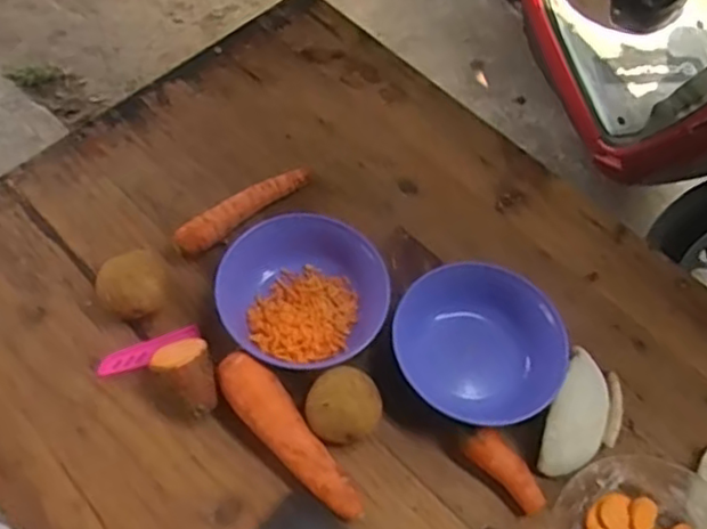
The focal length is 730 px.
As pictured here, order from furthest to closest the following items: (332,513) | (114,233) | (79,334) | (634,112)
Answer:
(634,112), (114,233), (79,334), (332,513)

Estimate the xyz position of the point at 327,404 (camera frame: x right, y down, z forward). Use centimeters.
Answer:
(-2.1, 11.2, 58.8)

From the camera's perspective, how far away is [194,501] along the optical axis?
1.911 ft

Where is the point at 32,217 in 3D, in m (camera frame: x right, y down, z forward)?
(-0.314, -0.046, 0.710)

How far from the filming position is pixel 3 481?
57.4 cm

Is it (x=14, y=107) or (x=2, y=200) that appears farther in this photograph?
(x=14, y=107)

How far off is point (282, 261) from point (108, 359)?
179 mm

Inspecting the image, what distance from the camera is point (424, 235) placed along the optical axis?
76.2 centimetres

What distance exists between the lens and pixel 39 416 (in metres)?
0.603

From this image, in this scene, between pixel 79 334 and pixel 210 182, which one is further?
pixel 210 182

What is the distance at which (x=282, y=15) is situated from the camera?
0.932 meters

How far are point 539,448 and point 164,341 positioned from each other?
1.110 ft

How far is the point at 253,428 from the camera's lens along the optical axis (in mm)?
588

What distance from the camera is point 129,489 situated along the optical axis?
0.577 meters

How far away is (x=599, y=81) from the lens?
70.78 inches

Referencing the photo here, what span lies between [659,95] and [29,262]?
1.642 meters

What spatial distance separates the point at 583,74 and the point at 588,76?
18 millimetres

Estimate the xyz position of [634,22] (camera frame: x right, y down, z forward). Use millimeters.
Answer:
(745, -643, 1961)

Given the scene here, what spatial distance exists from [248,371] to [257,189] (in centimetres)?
20.5

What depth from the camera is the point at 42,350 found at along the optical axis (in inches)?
24.77

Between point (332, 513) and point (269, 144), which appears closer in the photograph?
point (332, 513)

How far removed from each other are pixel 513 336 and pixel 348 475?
0.188 metres

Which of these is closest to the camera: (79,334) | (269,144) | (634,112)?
(79,334)
